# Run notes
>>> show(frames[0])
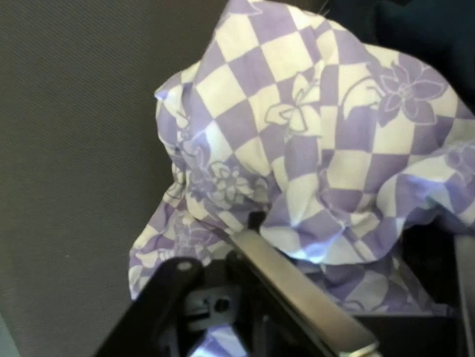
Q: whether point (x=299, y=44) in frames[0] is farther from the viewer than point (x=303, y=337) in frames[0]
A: yes
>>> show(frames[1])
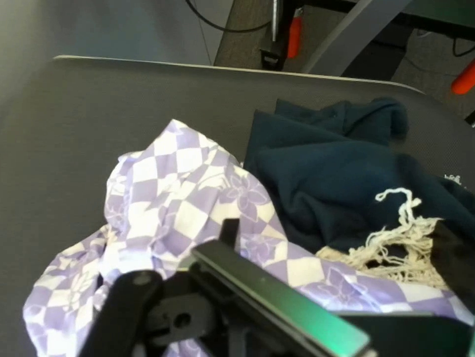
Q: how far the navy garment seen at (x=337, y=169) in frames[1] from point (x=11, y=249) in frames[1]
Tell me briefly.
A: 271 mm or so.
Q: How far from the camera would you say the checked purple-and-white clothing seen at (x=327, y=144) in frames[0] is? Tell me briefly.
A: 126 mm or so.
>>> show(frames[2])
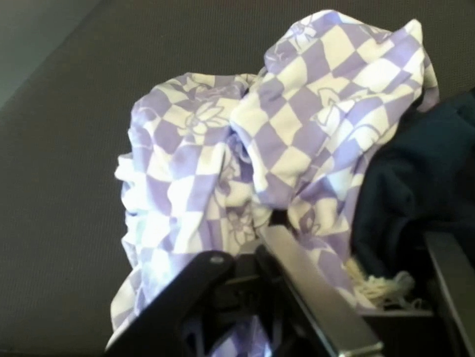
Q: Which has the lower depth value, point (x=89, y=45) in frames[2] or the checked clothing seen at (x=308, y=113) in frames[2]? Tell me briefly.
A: Going with the checked clothing seen at (x=308, y=113) in frames[2].
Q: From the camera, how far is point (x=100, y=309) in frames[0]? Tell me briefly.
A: 229 mm, roughly.
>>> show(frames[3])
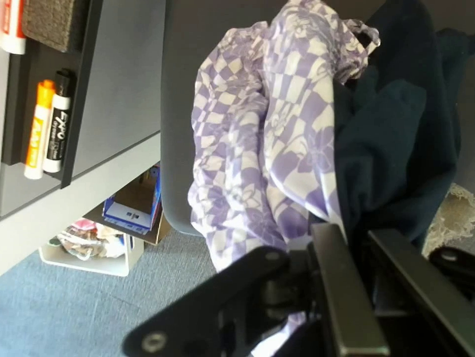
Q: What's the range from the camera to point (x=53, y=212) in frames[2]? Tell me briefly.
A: 231 mm or so.
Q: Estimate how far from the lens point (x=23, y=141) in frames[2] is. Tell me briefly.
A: Maybe 240 mm.
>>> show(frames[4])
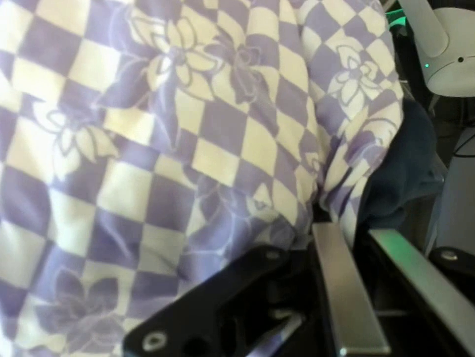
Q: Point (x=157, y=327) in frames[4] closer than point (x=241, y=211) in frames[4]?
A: yes
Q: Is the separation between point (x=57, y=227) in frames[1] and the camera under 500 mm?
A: yes
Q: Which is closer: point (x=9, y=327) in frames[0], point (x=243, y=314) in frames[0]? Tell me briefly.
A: Point (x=243, y=314) in frames[0] is nearer.
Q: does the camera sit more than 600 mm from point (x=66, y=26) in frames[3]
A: no
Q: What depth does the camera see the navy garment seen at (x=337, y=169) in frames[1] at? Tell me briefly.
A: The depth is 201 mm.
